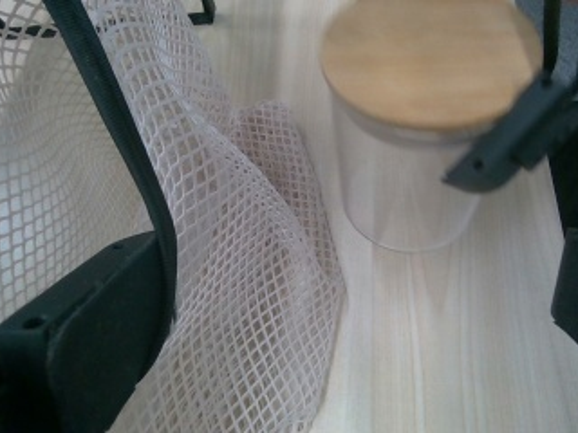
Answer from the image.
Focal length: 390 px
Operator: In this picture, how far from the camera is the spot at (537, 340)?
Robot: 7.4 inches
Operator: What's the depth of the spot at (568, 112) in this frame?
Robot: 4.0 inches
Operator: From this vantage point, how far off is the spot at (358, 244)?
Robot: 9.0 inches
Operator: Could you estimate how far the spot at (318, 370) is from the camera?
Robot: 8.0 inches
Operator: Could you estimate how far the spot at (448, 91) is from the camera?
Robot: 4.4 inches
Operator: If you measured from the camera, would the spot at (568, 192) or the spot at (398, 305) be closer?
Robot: the spot at (398, 305)
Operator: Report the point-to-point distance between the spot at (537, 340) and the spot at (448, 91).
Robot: 5.9 inches
